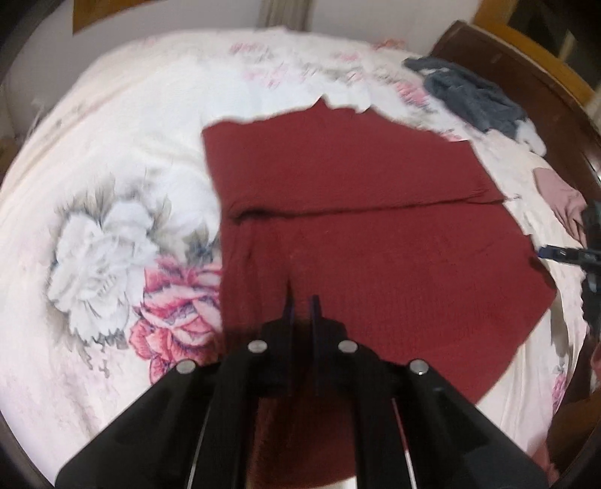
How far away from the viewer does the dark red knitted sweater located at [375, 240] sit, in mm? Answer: about 202 millimeters
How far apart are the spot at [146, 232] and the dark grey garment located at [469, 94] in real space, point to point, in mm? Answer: about 953 millimeters
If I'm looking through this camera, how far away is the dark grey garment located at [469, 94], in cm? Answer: about 50.9 centimeters
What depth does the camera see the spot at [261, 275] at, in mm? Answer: about 160 millimeters
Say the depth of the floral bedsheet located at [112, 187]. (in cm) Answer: about 18.4 centimeters
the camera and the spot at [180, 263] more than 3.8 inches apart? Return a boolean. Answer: true
